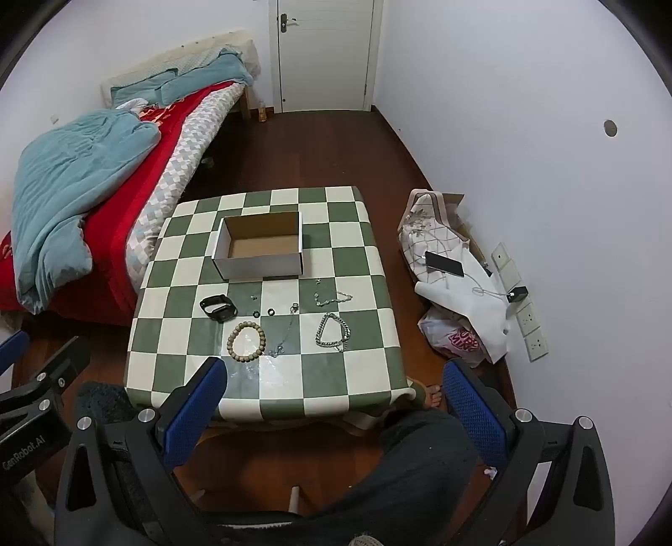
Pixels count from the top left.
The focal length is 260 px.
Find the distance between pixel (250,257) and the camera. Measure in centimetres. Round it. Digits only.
47
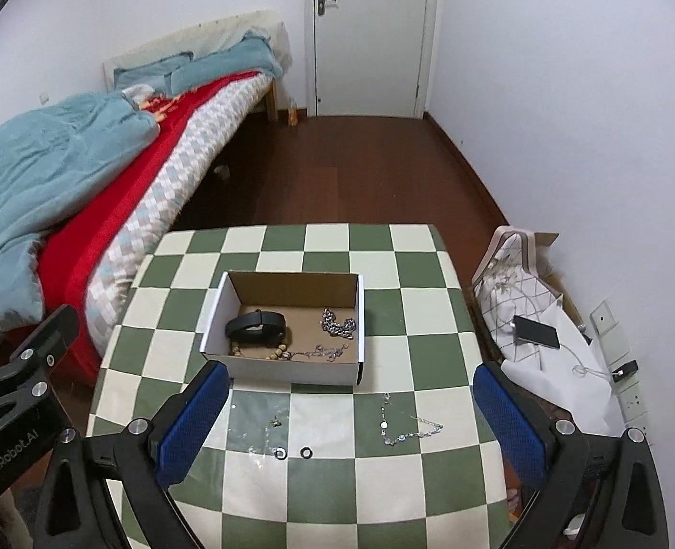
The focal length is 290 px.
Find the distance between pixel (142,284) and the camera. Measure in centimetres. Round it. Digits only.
44
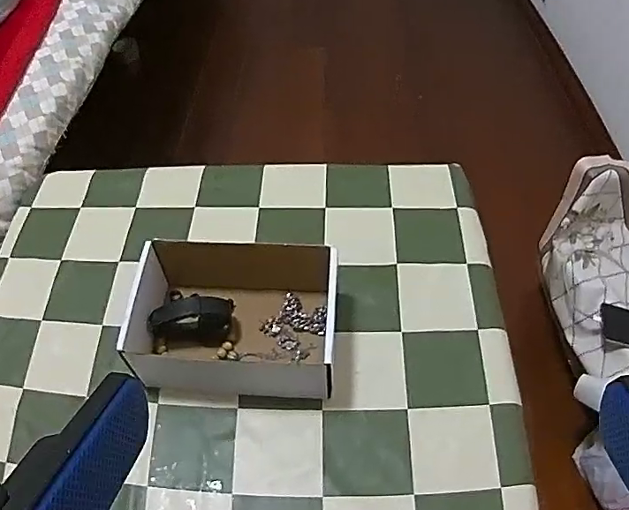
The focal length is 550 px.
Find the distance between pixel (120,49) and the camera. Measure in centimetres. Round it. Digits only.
156
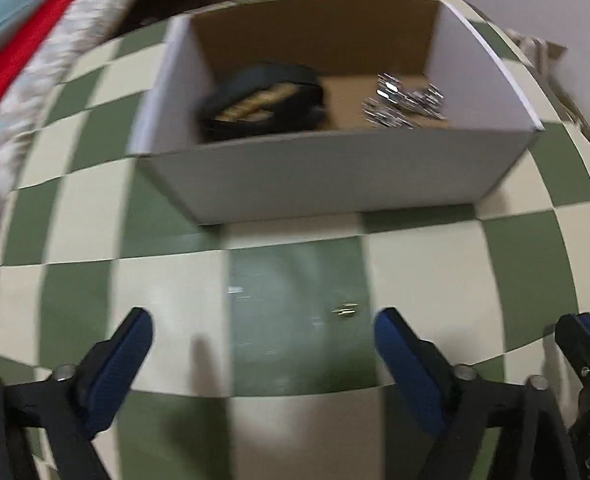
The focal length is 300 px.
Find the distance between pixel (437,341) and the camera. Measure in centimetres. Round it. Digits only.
14
